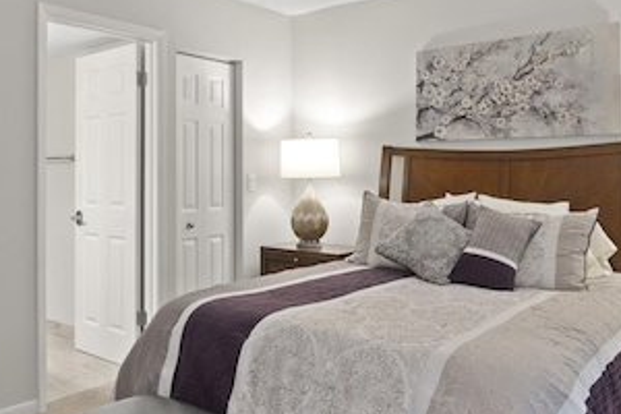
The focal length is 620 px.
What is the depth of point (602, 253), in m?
3.252
